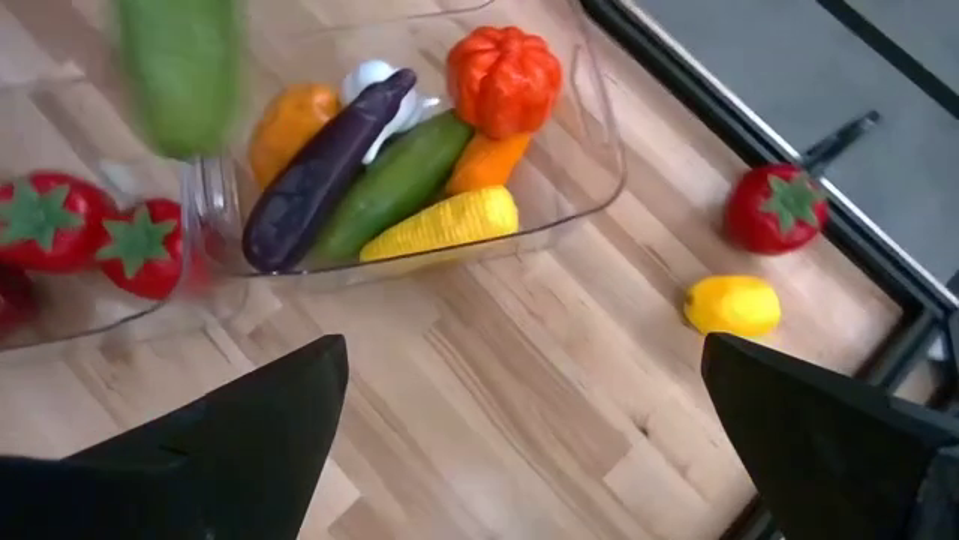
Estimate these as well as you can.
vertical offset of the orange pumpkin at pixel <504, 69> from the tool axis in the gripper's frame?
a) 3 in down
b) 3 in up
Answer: b
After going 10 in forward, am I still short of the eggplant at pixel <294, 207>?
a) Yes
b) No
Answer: b
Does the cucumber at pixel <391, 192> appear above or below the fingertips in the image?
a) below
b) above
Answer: b
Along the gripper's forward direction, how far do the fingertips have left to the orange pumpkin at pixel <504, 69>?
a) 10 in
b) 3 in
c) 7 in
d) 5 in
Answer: a
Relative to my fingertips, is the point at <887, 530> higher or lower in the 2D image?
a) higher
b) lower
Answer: b
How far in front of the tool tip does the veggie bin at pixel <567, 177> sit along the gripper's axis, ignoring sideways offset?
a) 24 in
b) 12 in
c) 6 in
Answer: b
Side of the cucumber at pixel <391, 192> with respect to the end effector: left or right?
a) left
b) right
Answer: a
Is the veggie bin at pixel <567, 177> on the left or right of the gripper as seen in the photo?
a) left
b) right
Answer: b
